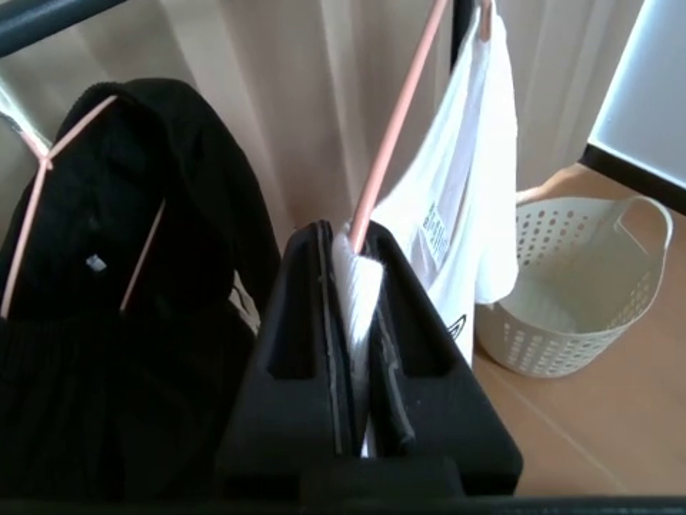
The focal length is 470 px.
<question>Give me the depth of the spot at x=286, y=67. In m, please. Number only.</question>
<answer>0.6</answer>
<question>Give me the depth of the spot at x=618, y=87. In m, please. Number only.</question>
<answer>1.4</answer>
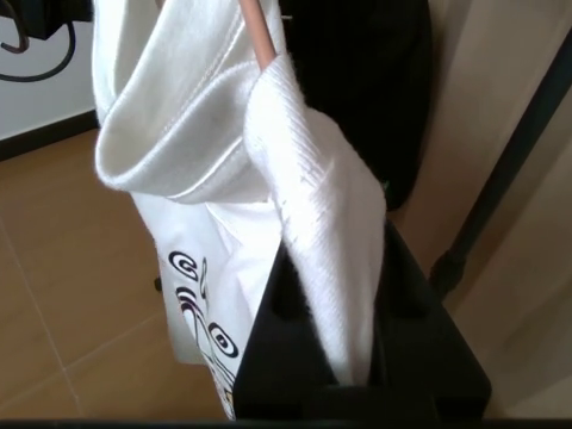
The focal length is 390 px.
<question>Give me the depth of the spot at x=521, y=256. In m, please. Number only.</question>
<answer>0.7</answer>
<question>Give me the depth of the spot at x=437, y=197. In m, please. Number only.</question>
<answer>0.7</answer>
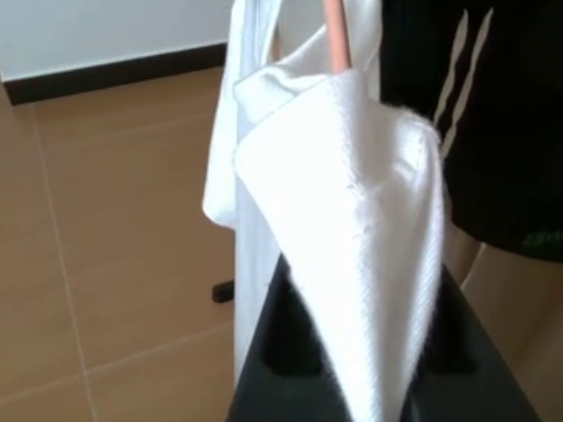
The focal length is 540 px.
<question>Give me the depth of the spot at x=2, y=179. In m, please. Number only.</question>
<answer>1.6</answer>
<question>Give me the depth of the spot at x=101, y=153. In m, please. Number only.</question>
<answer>1.7</answer>
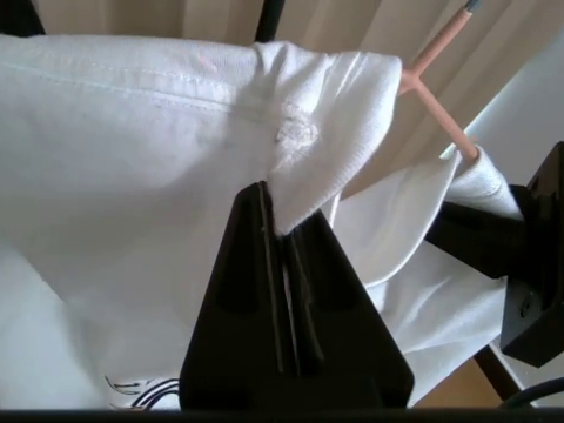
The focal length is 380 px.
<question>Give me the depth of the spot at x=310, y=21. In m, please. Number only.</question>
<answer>0.7</answer>
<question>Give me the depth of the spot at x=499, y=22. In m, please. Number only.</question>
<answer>0.9</answer>
